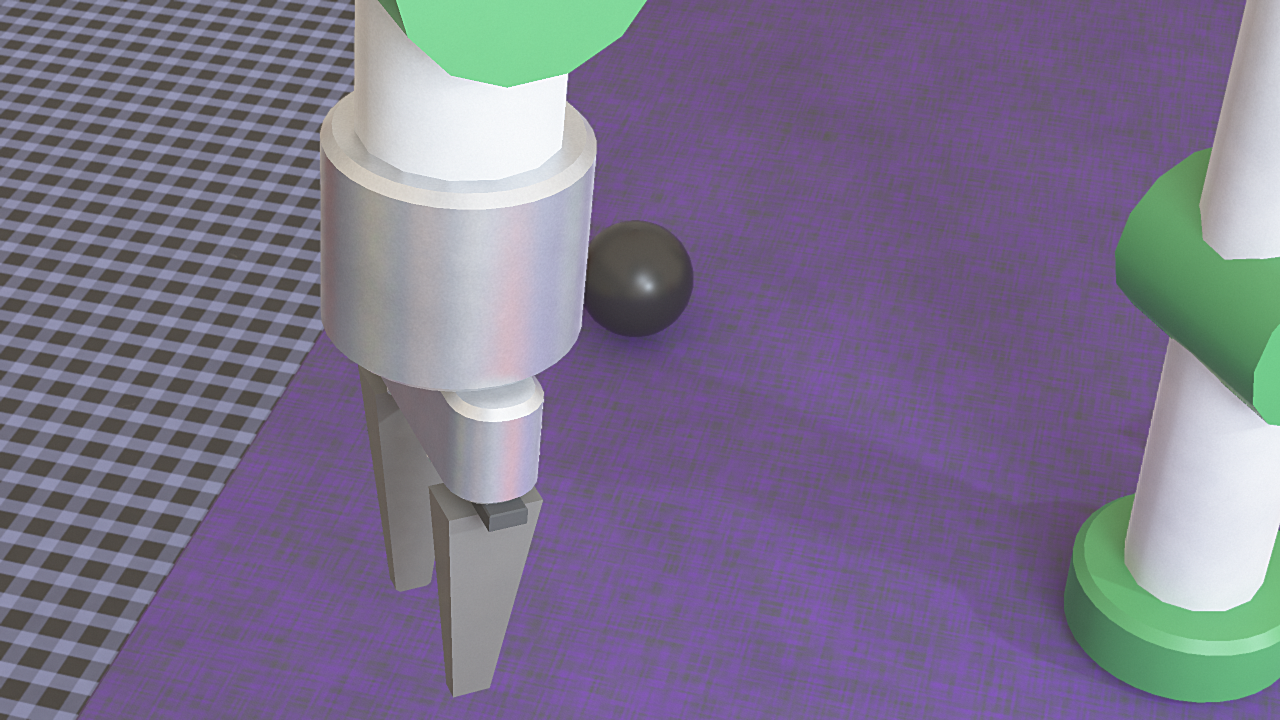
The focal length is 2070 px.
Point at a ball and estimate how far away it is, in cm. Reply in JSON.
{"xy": [637, 278], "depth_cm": 97.4}
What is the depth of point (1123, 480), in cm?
93.5
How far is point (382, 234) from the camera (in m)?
0.535
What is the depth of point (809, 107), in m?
1.180
